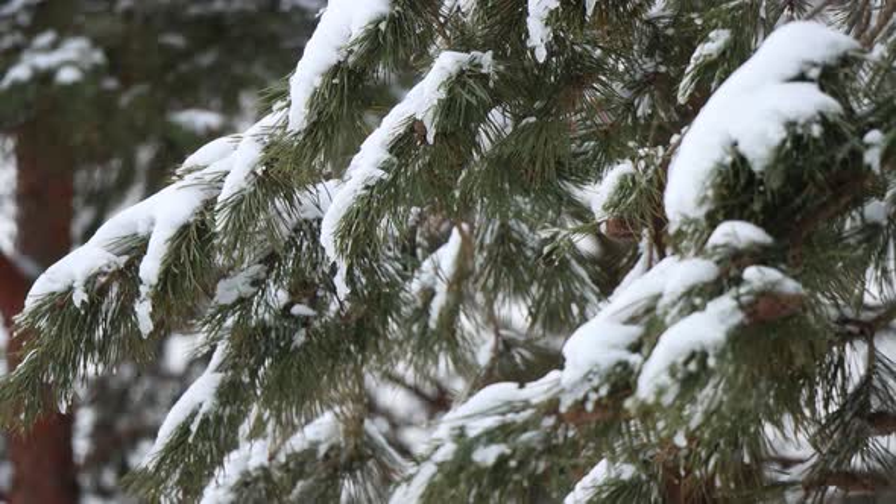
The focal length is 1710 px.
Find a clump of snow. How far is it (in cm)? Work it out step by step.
Pixel: (384, 140)
Endpoints: (321, 240), (473, 52)
Span in the image = sqrt((473 - 321)^2 + (240 - 52)^2) = 242 px
Actual span ≈ 23.0 cm
Depth = focal length * actual span / span in the image = 1710 * 23.0 / 242 = 162.5 cm
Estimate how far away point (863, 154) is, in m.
1.334
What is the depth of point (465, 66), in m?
1.624
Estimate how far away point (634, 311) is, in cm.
137.1
